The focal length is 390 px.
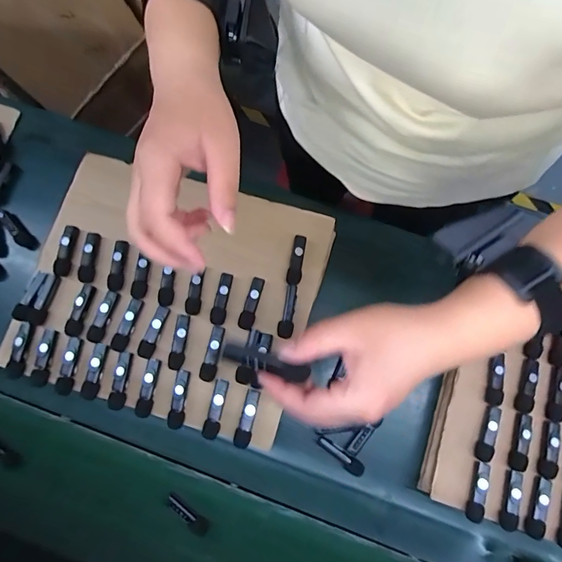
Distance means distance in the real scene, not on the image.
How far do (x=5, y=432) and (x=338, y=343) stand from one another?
0.518 meters

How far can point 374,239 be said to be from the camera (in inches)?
23.08

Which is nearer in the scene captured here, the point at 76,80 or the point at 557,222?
the point at 557,222

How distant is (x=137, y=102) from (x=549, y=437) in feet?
2.955

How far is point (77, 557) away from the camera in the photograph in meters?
0.478

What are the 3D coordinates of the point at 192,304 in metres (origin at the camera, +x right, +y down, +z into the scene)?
(-0.109, 0.028, 0.479)

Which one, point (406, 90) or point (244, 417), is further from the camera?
point (244, 417)

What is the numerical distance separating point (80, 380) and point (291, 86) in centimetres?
41.5

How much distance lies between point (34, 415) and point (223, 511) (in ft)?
0.943

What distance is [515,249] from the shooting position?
0.920 ft

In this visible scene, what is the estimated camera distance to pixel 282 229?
49.7 cm

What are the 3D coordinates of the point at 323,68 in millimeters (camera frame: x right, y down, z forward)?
(36, -181, 332)

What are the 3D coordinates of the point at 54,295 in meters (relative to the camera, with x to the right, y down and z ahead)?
(-0.281, 0.018, 0.484)

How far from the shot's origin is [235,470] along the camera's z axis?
1.679 ft

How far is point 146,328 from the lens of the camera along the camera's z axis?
0.478 meters

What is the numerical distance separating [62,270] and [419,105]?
44.1cm

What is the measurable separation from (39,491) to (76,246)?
12.60 inches

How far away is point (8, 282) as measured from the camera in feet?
1.887

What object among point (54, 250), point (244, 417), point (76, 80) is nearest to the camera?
point (244, 417)

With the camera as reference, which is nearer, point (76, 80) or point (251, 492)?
point (251, 492)

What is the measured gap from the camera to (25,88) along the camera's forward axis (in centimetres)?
78.2

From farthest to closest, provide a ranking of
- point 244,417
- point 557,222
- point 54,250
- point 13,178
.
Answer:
point 13,178
point 54,250
point 244,417
point 557,222

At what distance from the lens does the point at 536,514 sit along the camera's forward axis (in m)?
0.443
